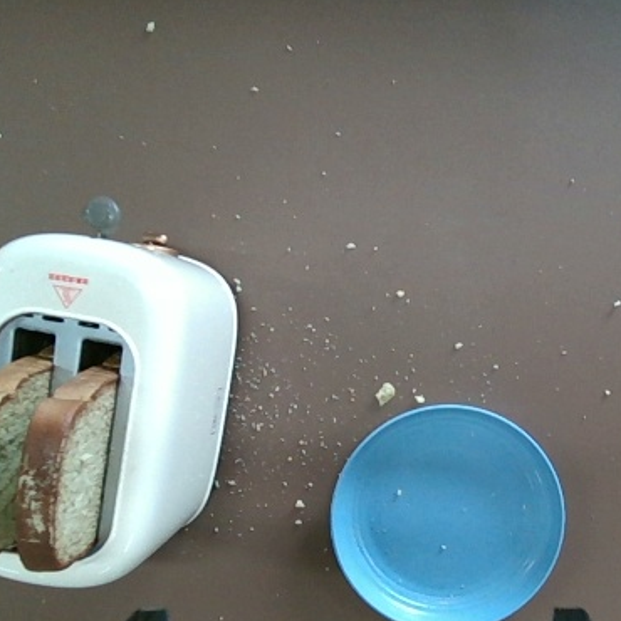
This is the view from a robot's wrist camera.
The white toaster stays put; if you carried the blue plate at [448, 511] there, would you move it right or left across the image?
left
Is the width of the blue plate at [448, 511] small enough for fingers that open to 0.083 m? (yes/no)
No.
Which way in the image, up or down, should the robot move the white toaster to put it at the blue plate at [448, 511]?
down
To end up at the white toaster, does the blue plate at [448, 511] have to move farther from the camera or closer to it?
closer
